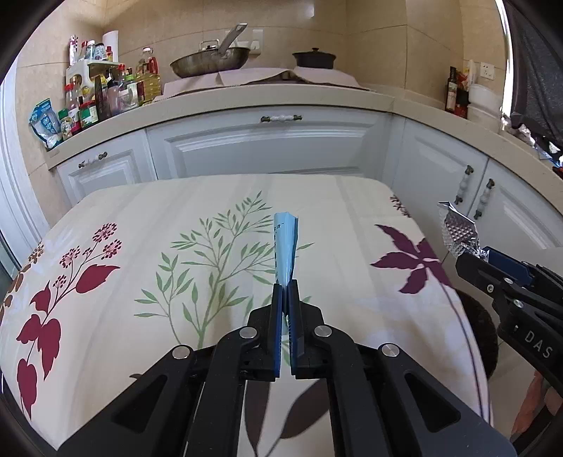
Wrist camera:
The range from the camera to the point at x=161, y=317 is 17.2 cm.
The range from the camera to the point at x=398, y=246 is 24.6 cm.
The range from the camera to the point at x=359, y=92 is 52.6 cm.
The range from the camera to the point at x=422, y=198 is 59.3 cm.
